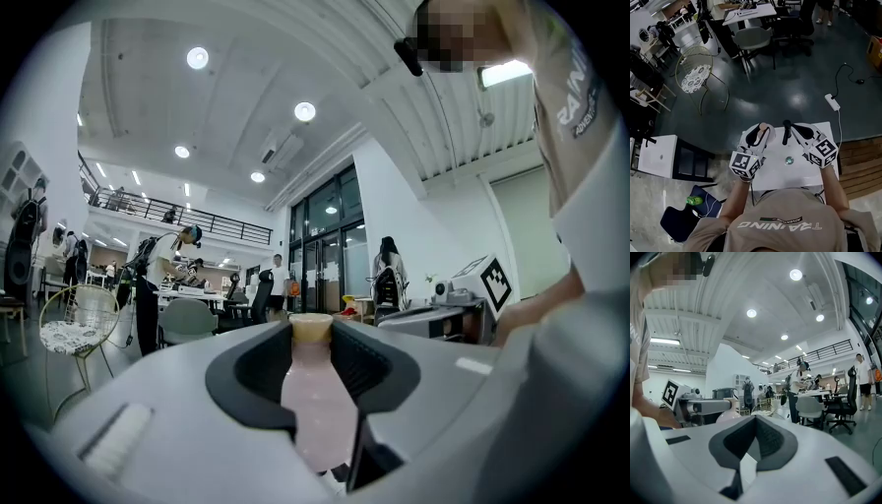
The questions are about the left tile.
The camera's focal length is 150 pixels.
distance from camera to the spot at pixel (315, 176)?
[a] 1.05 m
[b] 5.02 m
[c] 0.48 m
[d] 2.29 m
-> b
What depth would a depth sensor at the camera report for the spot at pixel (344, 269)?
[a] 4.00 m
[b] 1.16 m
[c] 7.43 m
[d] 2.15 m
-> a
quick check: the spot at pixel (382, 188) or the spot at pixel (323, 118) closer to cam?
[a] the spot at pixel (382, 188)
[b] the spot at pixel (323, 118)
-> a
